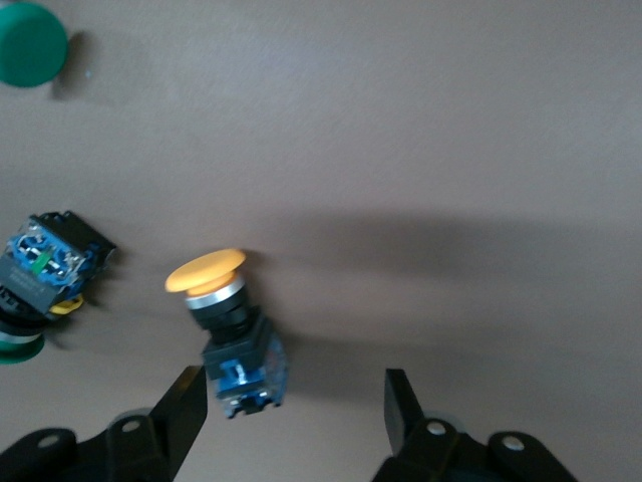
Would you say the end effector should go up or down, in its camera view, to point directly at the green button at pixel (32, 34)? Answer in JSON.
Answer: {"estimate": "up"}
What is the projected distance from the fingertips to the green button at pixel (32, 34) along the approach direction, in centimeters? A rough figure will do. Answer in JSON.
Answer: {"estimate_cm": 2}
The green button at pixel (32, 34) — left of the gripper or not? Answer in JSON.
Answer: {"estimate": true}
